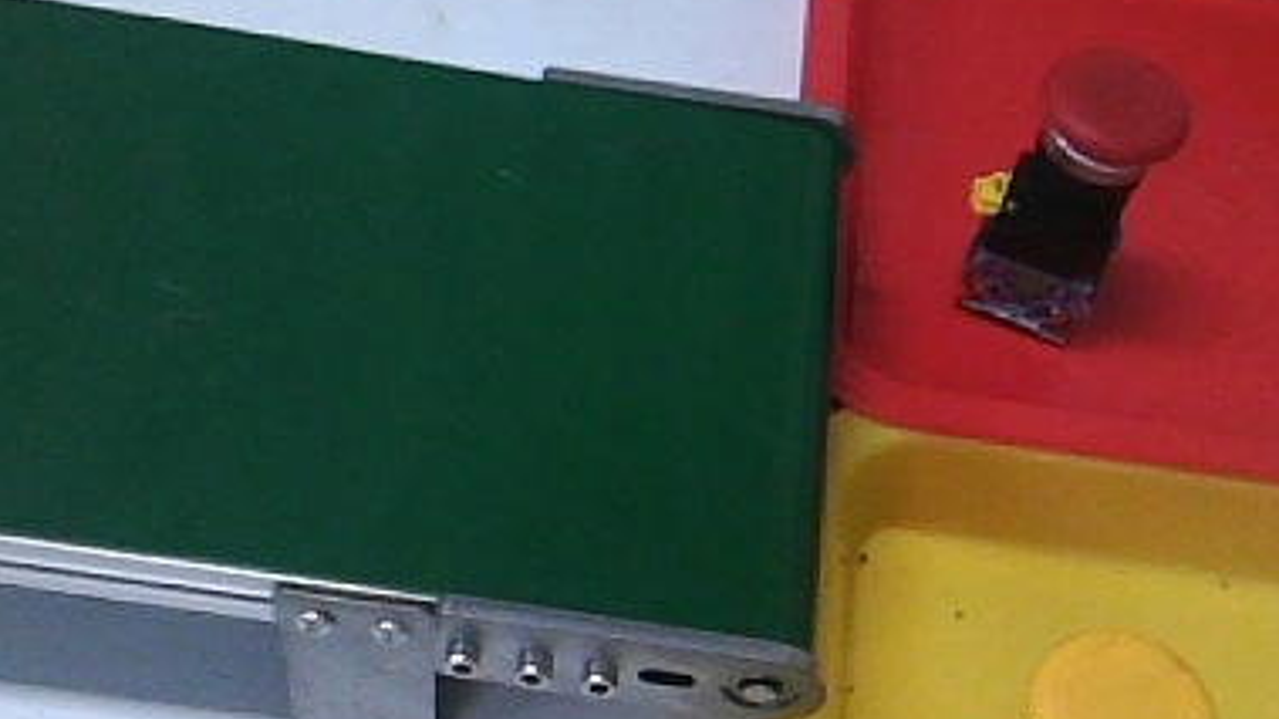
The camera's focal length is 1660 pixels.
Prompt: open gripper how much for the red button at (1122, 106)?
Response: 4 centimeters

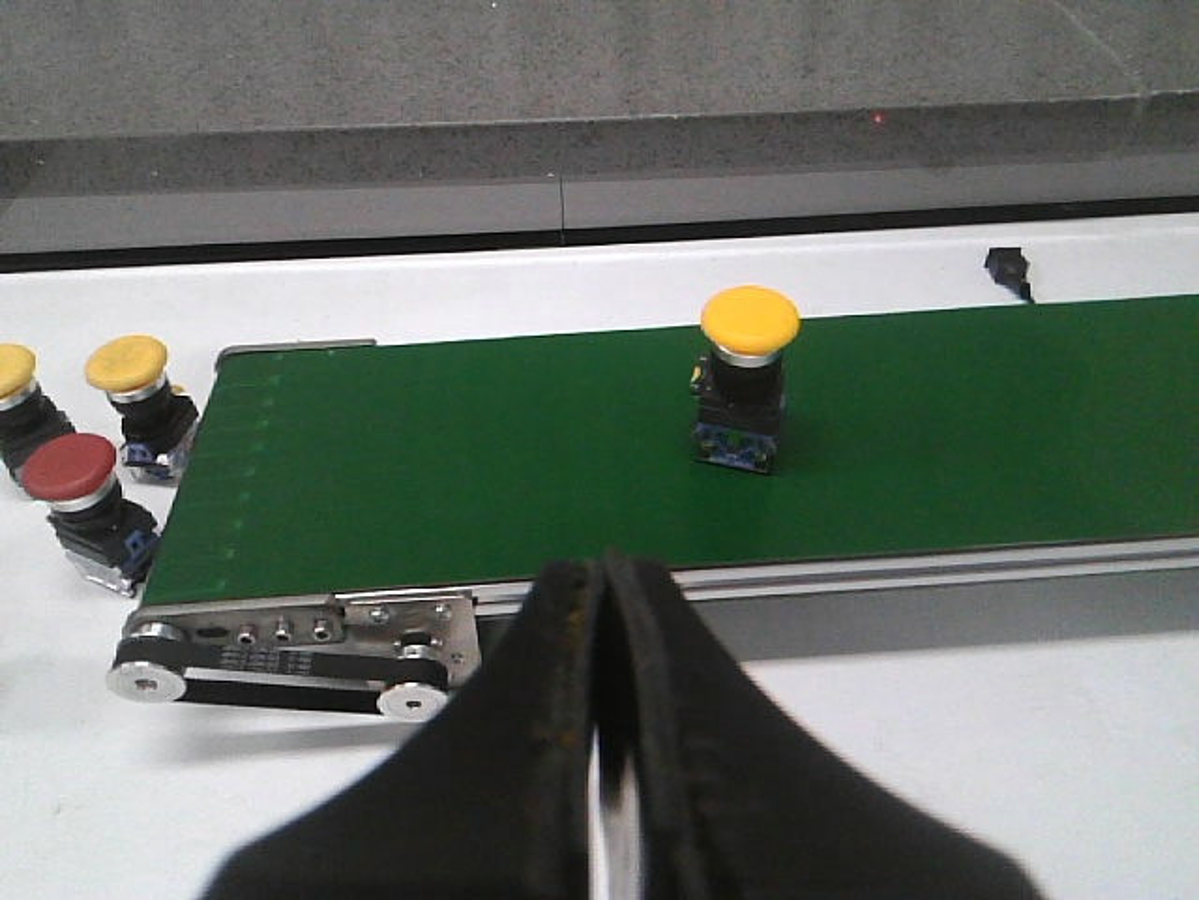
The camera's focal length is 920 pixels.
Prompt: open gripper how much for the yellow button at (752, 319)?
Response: 4 centimeters

